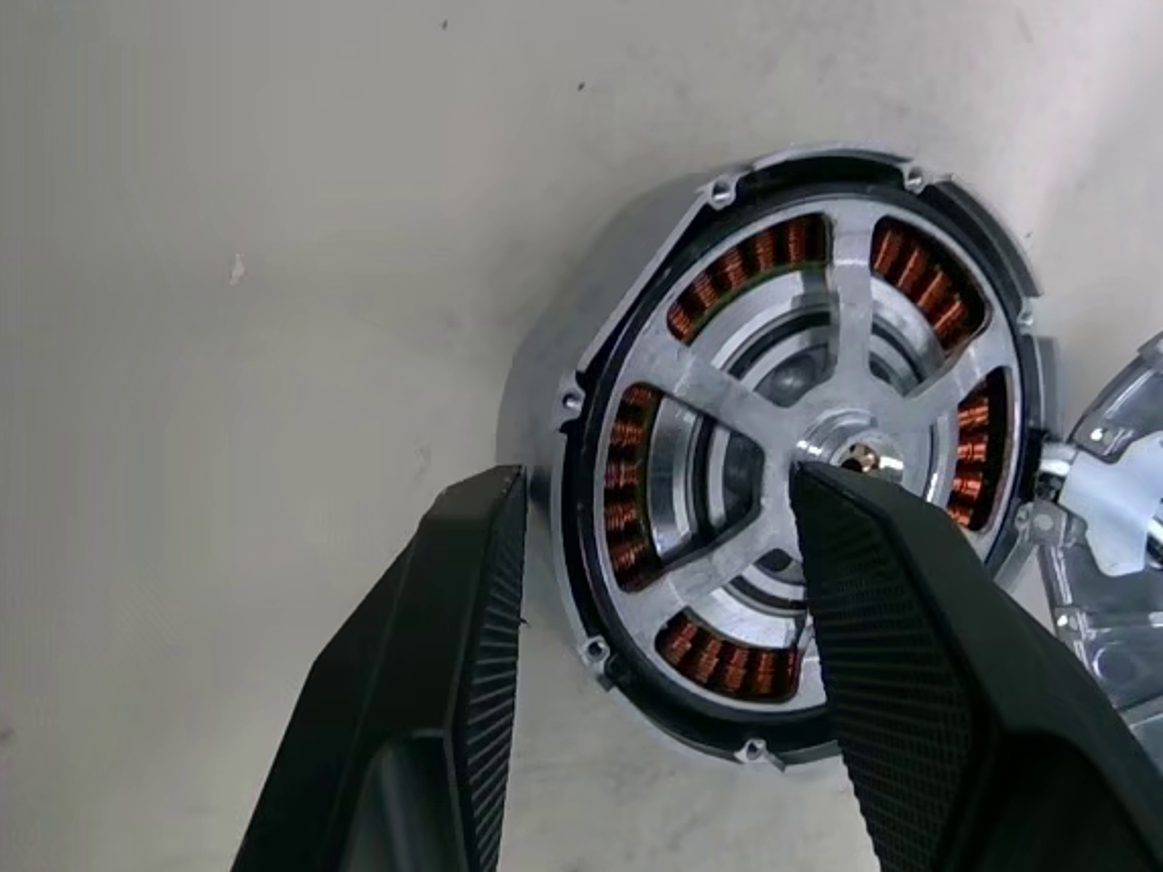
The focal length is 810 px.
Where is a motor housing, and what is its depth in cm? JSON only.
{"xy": [761, 501], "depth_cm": 10.4}
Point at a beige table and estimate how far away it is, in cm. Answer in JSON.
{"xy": [234, 216], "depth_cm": 11.3}
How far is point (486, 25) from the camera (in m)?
0.123
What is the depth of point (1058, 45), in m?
0.156
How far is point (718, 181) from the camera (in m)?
0.102
